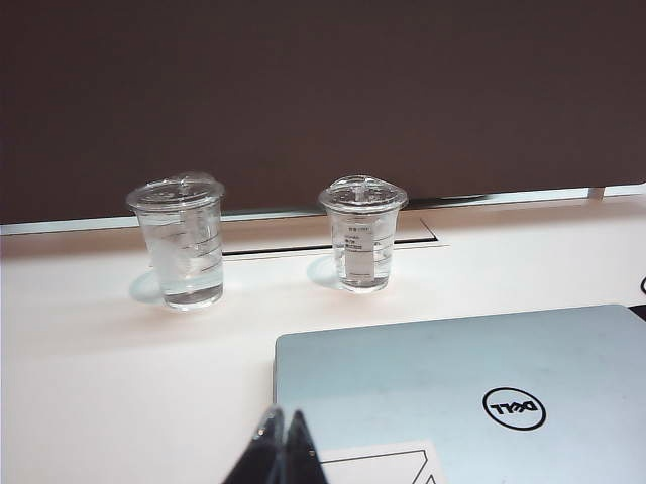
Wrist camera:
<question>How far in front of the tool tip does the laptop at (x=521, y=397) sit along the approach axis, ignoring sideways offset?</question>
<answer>0.167 m or so.</answer>
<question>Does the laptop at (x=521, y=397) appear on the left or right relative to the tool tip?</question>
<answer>Looks like right.</answer>
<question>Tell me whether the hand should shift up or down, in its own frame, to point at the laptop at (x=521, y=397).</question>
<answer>The gripper should go down.</answer>
